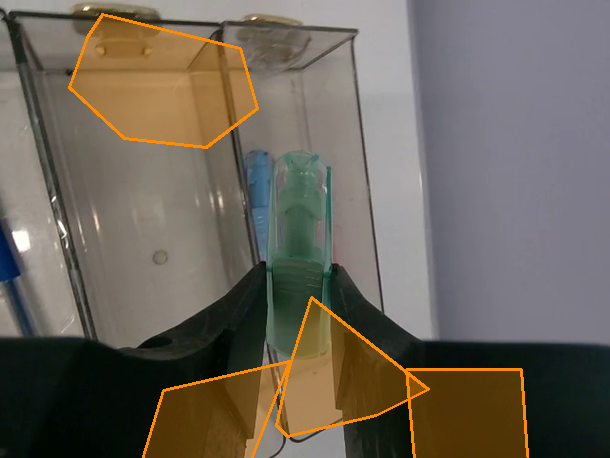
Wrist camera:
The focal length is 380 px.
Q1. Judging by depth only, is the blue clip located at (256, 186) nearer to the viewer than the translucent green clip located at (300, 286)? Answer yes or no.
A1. no

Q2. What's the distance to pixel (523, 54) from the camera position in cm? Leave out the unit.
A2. 28.3

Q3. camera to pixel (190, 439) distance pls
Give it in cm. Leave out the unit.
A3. 6.1

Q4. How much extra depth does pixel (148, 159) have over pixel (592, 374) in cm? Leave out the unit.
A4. 18.8

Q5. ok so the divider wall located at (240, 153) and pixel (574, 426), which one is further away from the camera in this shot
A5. divider wall located at (240, 153)

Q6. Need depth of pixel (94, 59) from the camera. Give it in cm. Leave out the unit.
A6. 19.1

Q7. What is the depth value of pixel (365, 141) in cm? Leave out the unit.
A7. 30.0

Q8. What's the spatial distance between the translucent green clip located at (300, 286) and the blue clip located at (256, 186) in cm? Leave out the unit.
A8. 12.5

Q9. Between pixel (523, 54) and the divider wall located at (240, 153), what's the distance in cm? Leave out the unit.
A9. 22.7

